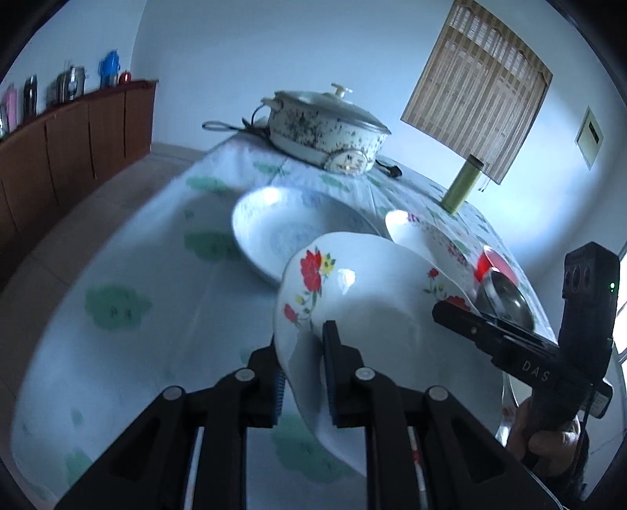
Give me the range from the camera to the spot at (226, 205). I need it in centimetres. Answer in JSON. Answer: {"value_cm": 28.1}
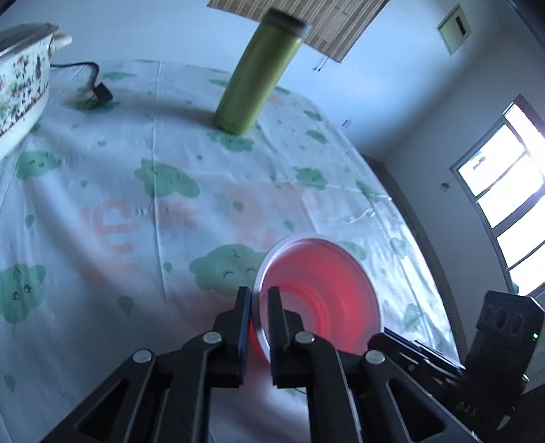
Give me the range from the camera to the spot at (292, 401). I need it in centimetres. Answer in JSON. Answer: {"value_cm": 13.7}
